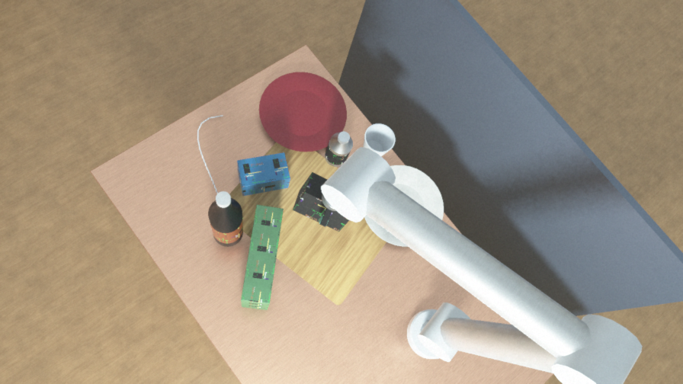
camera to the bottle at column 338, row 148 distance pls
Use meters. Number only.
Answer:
1.37
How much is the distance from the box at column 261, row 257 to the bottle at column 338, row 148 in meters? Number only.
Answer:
0.36
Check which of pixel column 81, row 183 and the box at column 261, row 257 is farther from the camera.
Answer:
pixel column 81, row 183
